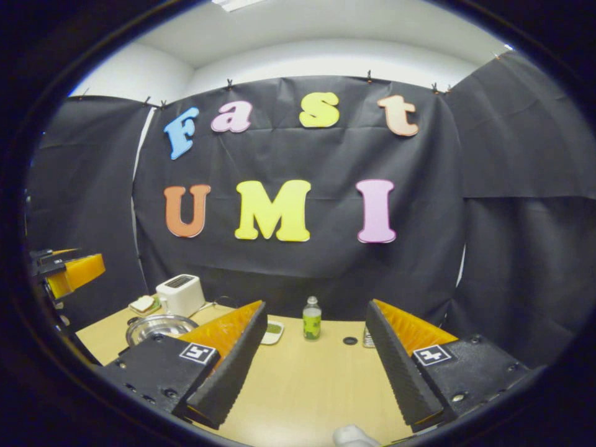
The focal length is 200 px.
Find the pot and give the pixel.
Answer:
(157, 324)

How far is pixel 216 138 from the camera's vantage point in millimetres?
899

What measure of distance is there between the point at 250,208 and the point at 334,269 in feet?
1.59

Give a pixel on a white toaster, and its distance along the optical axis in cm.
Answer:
(182, 294), 66.7 cm

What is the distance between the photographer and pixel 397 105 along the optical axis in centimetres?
74.0

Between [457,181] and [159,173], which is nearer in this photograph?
[457,181]

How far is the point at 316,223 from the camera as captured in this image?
854 millimetres

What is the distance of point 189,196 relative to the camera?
0.91 m

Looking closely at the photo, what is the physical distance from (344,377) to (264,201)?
0.83m

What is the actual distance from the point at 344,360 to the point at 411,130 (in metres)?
1.10

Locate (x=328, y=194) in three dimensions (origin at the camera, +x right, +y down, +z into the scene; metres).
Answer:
(0.132, -0.146, 0.848)

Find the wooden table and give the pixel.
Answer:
(303,385)

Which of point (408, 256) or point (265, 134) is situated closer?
point (408, 256)

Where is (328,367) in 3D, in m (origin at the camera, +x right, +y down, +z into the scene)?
(0.079, 0.494, 0.450)

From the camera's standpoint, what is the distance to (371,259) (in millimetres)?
806

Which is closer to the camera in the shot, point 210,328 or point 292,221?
point 210,328

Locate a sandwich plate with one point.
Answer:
(143,304)

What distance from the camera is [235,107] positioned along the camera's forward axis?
882mm

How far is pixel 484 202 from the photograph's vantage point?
0.55 meters

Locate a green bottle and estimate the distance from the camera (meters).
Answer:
(311, 326), 0.577 meters

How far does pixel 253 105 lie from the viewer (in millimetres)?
887

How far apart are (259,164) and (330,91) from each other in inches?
23.11
